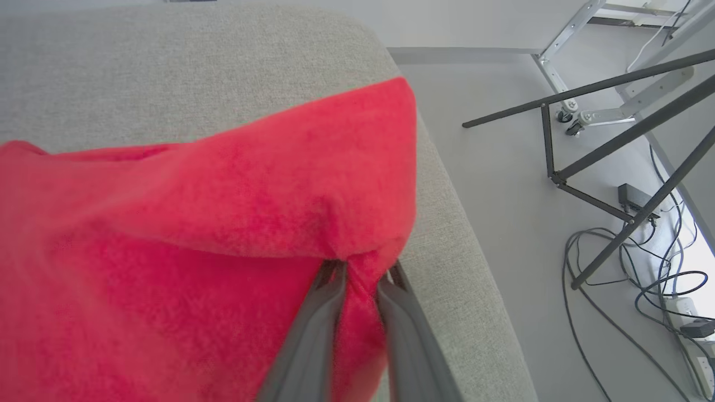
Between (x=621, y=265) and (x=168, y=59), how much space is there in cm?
129.1

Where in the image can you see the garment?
(223, 223)

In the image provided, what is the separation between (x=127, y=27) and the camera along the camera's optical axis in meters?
0.24

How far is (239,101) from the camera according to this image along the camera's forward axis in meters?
0.23

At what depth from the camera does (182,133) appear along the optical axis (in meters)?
0.20

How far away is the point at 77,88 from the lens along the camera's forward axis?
0.649ft

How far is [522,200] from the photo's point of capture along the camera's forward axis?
31.72 inches

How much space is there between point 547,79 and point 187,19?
3.982 ft

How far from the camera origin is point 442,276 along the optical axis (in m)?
0.21

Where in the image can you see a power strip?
[705,374]

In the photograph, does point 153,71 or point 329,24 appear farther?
point 329,24

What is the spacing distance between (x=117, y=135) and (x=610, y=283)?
1.22m

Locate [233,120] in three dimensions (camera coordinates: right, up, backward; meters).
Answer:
(-0.097, 0.062, -0.214)

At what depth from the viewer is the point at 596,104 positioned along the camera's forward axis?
100.4cm

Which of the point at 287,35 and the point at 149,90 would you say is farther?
the point at 287,35

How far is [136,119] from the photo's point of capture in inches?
7.73

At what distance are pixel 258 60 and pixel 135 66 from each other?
0.320ft

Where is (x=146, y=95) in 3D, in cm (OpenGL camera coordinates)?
(-16.2, 8.1, -20.8)
